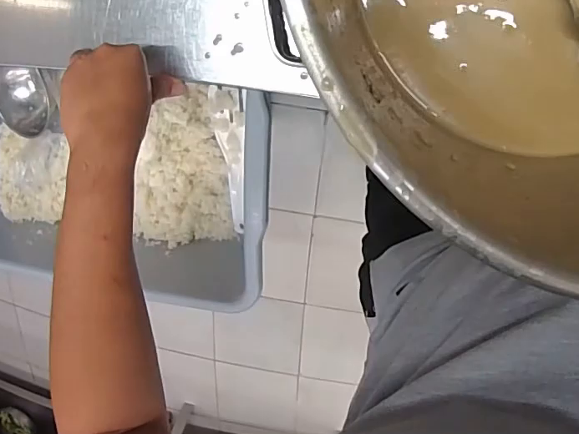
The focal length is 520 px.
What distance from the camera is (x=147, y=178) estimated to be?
0.816m

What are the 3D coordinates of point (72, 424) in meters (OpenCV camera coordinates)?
(-0.172, 0.151, 0.342)

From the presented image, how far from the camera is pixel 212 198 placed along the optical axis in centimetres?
83.0

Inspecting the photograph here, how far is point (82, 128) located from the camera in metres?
0.410

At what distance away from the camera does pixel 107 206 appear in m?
0.394

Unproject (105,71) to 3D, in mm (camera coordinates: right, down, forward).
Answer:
(-169, -123, 423)

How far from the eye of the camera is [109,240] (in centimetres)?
39.2

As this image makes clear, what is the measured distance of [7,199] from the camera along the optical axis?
899 millimetres

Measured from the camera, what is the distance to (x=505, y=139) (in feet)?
1.421

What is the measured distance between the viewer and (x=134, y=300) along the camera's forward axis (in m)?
0.411

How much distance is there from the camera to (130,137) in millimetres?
422
